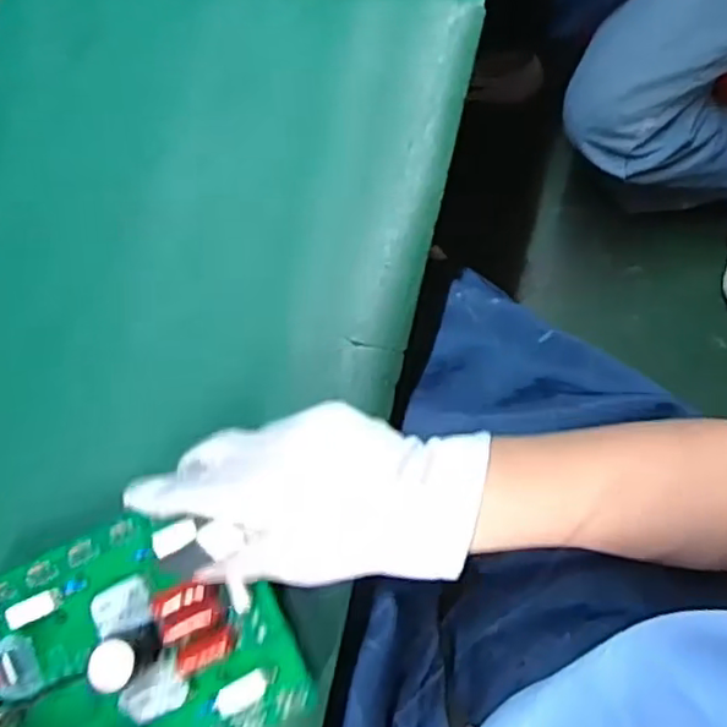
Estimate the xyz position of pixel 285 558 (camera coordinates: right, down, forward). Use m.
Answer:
(-0.034, 0.090, 0.357)

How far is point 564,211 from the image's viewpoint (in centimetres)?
108.4

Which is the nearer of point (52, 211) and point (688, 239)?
point (52, 211)

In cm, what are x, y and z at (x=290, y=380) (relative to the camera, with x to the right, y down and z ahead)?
(-3.9, 0.9, 43.0)

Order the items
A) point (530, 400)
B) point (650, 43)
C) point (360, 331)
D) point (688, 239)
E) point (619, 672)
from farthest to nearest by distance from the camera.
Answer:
point (688, 239) → point (650, 43) → point (530, 400) → point (360, 331) → point (619, 672)

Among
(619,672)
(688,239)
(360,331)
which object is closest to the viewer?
(619,672)

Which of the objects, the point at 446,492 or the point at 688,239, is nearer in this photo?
the point at 446,492

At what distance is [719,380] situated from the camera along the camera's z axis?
108.7 cm

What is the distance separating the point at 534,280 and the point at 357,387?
2.433 ft

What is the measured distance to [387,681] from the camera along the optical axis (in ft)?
1.573

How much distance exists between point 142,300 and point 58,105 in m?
0.128

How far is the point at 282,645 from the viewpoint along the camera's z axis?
1.268 feet

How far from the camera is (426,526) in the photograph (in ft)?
1.146

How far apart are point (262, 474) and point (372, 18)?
280 mm

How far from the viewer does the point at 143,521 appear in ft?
1.301

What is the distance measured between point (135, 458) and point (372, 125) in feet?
0.768

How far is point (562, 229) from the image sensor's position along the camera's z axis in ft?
3.575

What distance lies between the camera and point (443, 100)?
436 mm

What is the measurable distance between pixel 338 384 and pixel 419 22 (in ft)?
0.733

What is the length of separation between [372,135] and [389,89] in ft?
0.100

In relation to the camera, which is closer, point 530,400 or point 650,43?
point 530,400

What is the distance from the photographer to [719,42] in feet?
2.329

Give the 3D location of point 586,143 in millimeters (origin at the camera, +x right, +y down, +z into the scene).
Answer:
(259, -253, 820)
